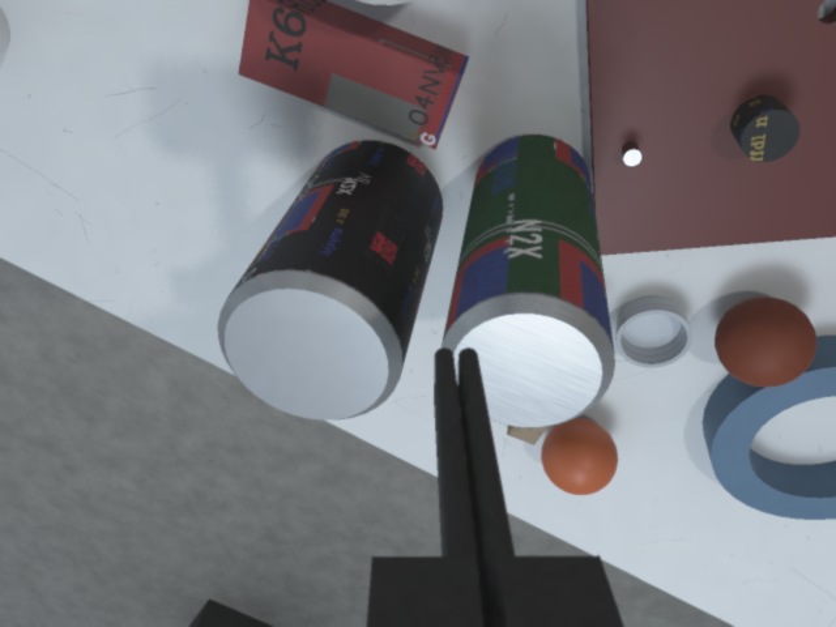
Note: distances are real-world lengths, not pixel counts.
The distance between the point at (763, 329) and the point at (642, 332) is 60mm.
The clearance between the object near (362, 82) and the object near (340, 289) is 14mm.
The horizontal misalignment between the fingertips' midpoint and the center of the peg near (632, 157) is 58mm.
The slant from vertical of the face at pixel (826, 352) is 0 deg.
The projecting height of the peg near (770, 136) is 18mm.
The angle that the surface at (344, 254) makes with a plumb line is 0 deg.
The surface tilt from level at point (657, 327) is 0 deg.
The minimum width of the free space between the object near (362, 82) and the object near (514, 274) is 23mm.
